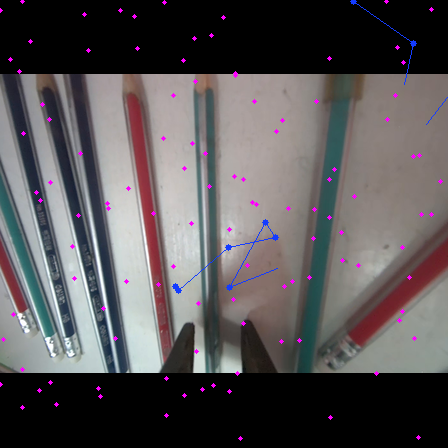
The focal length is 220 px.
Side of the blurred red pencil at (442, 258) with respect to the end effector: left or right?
right
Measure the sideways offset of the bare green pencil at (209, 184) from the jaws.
5 mm left
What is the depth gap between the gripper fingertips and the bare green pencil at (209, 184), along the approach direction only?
about 17 mm
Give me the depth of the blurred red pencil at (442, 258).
about 66 mm
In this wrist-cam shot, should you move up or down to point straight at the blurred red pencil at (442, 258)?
up
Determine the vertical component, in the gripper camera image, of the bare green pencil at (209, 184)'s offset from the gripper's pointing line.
58 mm up
